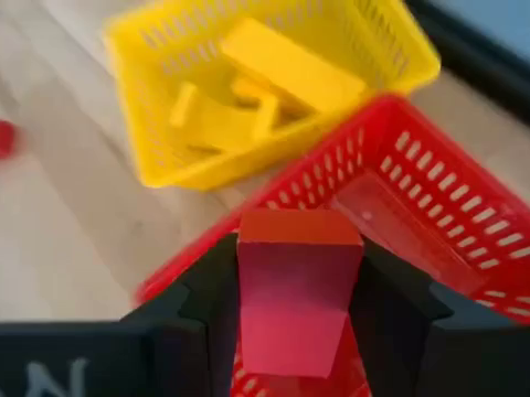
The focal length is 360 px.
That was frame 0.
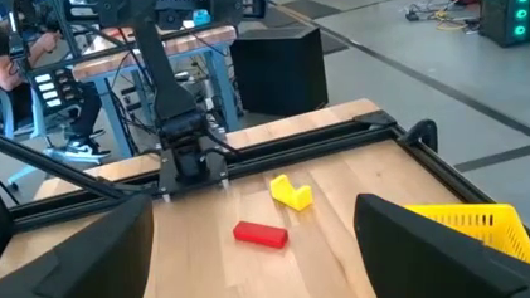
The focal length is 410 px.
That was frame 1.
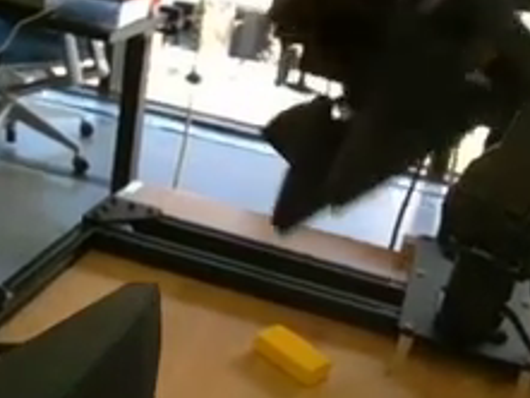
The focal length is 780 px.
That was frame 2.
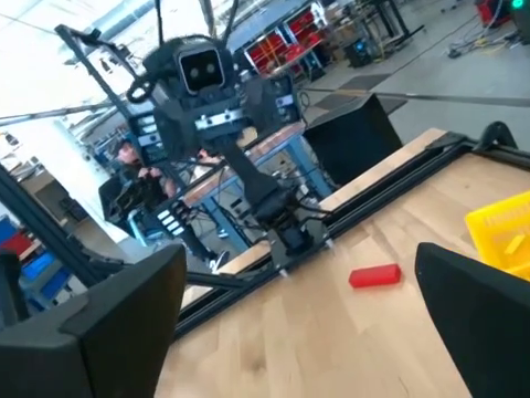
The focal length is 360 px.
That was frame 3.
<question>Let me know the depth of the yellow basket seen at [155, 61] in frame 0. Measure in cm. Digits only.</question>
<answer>22.3</answer>
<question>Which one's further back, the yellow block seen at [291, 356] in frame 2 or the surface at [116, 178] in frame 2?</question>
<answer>surface at [116, 178] in frame 2</answer>
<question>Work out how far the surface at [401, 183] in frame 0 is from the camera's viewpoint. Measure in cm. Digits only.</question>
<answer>20.5</answer>
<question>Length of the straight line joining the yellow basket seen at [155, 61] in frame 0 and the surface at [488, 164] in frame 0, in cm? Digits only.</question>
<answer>21.4</answer>
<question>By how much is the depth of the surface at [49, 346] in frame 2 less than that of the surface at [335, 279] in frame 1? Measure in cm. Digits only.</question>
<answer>41.4</answer>
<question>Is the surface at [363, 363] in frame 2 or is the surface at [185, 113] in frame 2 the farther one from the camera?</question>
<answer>surface at [185, 113] in frame 2</answer>
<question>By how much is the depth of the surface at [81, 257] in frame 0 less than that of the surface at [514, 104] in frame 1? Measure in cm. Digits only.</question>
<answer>231.1</answer>
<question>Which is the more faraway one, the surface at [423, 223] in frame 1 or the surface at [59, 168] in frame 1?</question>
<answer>surface at [59, 168] in frame 1</answer>
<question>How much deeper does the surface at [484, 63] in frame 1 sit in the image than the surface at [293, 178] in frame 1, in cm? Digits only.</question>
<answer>243.4</answer>
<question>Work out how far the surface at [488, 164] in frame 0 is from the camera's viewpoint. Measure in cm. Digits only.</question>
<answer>21.6</answer>
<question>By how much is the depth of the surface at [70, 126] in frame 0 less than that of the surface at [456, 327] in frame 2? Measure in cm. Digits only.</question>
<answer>43.6</answer>
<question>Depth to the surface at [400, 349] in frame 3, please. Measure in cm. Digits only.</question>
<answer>40.6</answer>
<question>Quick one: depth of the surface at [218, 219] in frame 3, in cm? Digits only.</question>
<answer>199.7</answer>
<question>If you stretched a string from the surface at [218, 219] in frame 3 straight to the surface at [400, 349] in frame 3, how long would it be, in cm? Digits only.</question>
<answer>164.4</answer>
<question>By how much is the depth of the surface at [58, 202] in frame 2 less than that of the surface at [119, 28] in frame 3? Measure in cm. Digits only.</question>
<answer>168.0</answer>
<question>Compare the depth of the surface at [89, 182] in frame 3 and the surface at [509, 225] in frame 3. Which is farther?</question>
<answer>surface at [89, 182] in frame 3</answer>
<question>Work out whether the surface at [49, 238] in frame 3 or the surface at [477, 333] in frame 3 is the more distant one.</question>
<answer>surface at [49, 238] in frame 3</answer>
